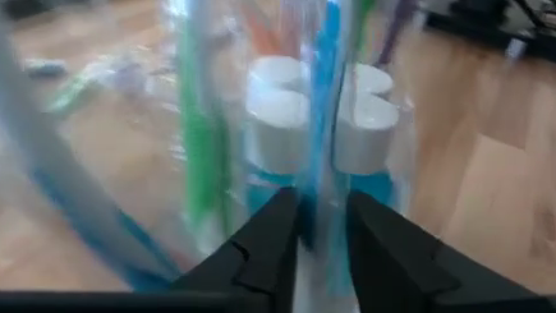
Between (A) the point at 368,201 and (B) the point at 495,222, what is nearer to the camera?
(A) the point at 368,201

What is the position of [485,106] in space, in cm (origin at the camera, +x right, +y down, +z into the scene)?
(17.7, -4.3, 34.9)

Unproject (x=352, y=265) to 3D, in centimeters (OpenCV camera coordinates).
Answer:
(1.7, 2.5, 9.5)

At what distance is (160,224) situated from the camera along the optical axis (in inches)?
8.58

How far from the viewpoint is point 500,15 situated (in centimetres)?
45.4

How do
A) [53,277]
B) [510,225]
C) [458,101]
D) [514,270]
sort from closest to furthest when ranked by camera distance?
[53,277] < [514,270] < [510,225] < [458,101]

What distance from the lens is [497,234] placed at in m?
0.234

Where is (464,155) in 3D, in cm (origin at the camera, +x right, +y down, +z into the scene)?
(13.2, -0.1, 29.1)

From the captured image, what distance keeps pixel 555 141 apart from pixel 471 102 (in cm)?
7.0

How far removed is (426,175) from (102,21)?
0.341 metres

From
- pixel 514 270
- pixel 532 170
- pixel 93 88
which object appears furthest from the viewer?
pixel 93 88

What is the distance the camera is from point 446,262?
0.066 meters

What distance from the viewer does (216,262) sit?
0.068 metres

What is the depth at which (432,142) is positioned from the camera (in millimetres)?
300

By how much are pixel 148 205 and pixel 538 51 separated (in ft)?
1.443

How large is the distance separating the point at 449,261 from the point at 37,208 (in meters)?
0.216

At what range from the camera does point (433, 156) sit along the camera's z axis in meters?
0.287

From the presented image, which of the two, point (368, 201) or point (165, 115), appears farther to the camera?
point (165, 115)

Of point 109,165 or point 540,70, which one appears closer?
point 109,165

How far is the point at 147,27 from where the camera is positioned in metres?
0.408

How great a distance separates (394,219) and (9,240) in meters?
0.195

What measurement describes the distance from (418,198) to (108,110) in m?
0.218

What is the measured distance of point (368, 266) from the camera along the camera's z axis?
0.271 feet
